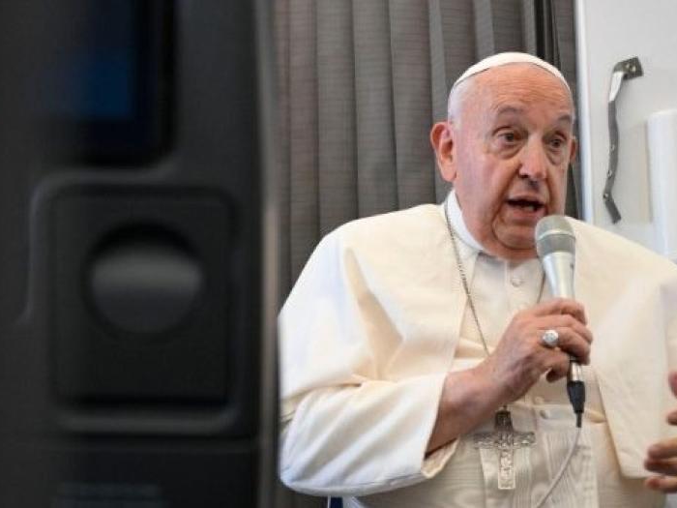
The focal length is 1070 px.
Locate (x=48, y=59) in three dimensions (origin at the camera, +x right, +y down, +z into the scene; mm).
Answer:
(-83, -56, 312)

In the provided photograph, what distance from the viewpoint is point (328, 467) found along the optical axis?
186 centimetres

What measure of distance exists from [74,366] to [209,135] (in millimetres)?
78

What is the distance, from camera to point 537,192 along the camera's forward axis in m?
2.06

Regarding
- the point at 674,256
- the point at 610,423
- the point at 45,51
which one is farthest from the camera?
the point at 674,256

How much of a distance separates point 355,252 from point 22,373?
1840mm

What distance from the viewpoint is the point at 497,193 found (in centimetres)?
210

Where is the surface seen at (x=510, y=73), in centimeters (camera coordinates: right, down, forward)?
(35, -37, 215)

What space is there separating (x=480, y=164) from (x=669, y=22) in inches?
37.2

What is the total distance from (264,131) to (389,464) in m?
1.54

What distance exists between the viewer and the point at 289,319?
2157 mm

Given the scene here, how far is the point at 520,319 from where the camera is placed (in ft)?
5.64

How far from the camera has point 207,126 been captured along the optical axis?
0.32 m

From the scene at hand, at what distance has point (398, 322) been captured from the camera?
202 cm

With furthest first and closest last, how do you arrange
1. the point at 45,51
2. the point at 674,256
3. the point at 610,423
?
the point at 674,256
the point at 610,423
the point at 45,51

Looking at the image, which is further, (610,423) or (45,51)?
(610,423)

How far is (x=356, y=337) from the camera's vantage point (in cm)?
199

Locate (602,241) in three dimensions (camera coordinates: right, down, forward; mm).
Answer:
(564, -27, 2275)

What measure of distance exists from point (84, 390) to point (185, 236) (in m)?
0.05

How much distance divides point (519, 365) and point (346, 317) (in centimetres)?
45

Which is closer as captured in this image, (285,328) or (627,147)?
(285,328)

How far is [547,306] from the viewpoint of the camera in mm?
1701

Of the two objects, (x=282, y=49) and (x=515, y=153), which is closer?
(x=515, y=153)
